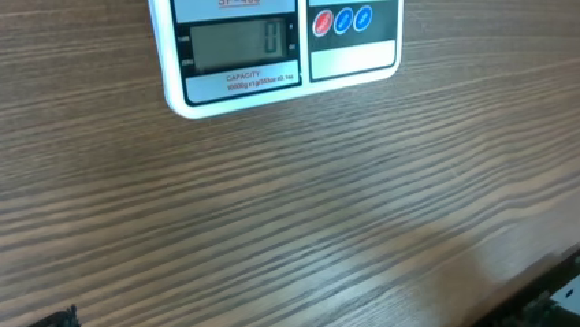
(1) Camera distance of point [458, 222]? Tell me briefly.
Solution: In camera coordinates, point [458, 222] has a depth of 0.368 metres.
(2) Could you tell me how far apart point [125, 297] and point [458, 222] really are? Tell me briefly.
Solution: The 3D distance between point [125, 297] and point [458, 222] comes to 0.268 metres.
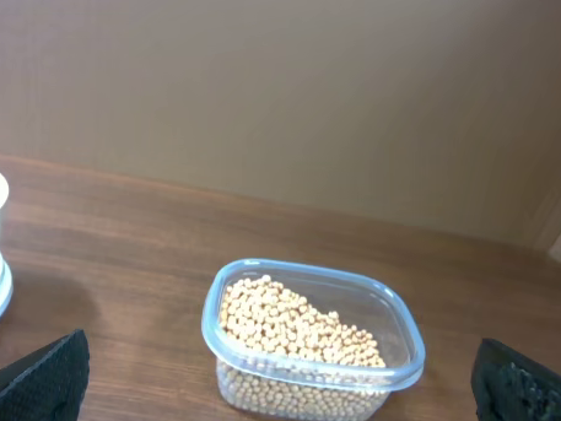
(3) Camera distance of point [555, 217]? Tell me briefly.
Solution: In camera coordinates, point [555, 217] has a depth of 0.664 metres.
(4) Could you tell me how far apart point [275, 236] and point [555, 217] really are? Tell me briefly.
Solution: The 3D distance between point [275, 236] and point [555, 217] comes to 0.488 metres.
